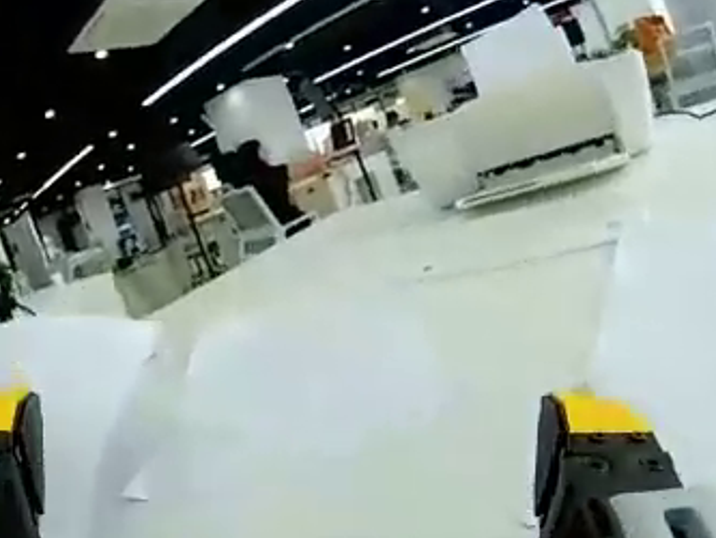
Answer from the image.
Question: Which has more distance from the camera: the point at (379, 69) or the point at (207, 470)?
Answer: Looks like the point at (379, 69).

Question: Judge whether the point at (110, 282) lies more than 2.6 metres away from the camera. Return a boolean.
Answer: False

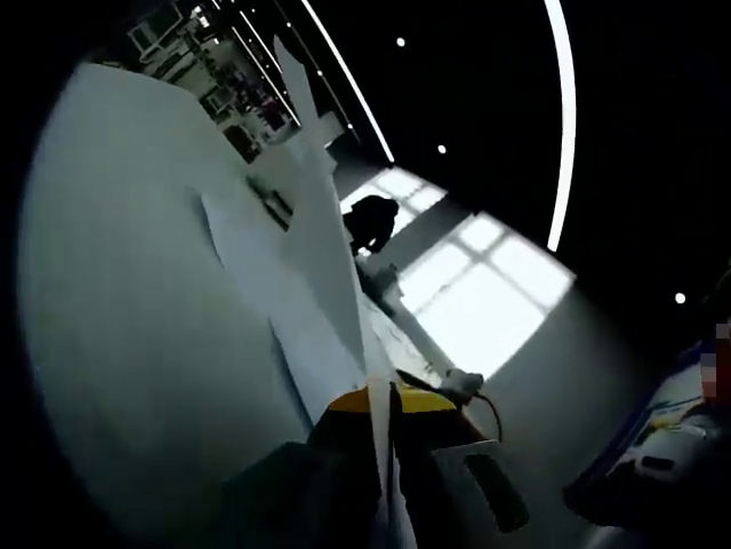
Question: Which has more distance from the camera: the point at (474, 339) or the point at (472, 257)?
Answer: Looks like the point at (472, 257).

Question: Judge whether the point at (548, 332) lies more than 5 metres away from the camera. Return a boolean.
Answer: False

